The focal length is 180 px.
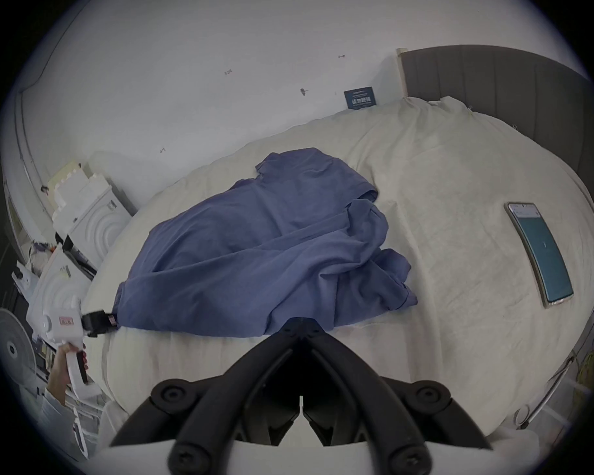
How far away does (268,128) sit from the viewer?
0.947 metres

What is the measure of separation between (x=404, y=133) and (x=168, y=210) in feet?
2.710

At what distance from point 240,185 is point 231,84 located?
2.706 ft

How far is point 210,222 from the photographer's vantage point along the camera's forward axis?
1.146ft

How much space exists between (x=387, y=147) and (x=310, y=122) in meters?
0.655

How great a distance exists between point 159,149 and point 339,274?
4.632ft

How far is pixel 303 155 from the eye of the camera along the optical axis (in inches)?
16.60

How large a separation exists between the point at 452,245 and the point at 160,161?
152.8 centimetres

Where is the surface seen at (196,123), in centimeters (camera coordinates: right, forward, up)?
(-61.9, 88.2, 69.4)

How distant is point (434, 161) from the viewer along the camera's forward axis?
26.3cm

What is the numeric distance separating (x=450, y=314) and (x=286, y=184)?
1.077 feet

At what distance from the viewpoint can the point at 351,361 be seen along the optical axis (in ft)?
0.201

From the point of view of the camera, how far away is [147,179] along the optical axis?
1.083 meters

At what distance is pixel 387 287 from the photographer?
14.8 centimetres

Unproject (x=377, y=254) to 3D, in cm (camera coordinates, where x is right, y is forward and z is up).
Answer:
(8.0, 17.3, -1.7)

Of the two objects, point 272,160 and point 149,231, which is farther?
point 149,231

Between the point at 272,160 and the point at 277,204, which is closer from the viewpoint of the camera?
the point at 277,204

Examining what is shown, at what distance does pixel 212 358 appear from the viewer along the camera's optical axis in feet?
0.587

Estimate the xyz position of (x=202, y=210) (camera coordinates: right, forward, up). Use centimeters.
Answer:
(-22.3, 39.8, 6.4)

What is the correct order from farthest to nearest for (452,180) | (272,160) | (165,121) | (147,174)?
(147,174) > (165,121) > (272,160) > (452,180)

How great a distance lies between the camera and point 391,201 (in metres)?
0.238

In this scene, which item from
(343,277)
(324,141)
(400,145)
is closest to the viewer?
(343,277)
